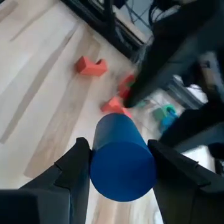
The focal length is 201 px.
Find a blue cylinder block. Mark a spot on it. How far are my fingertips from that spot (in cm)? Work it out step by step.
Where the fingertips would meet: pixel (120, 147), depth: about 10.9 cm
Blue cylinder block: pixel (120, 158), depth: about 8.7 cm
Ahead = object depth - fingertip depth = 8.7 - 10.9 = -2.2 cm
Right of the fingertips: about -0.2 cm
Down from the fingertips: about 0.1 cm
Distance = sqrt(ahead^2 + right^2 + down^2) = sqrt((-2.2)^2 + (-0.2)^2 + 0.1^2) = 2.2 cm
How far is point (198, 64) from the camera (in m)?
0.16
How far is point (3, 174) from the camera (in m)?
0.27
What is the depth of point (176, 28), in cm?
13.5
